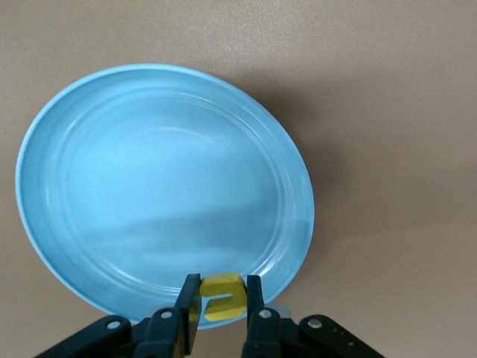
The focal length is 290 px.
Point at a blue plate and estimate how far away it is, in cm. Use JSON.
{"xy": [112, 187], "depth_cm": 20.7}
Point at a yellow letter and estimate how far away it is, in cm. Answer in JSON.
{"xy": [221, 283], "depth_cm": 14.8}
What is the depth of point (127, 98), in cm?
17.9
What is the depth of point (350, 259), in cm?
23.2
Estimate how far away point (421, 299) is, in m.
0.245
